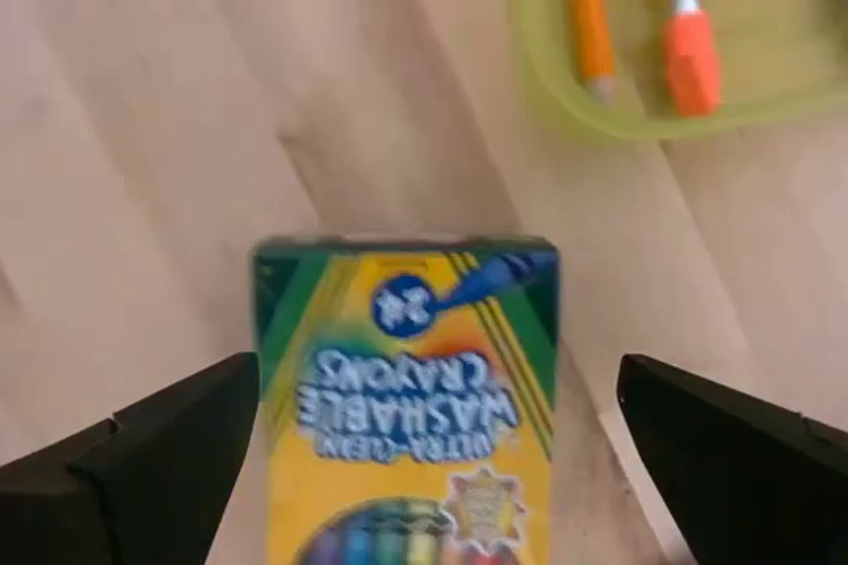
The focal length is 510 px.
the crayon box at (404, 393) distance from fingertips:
0.7 in
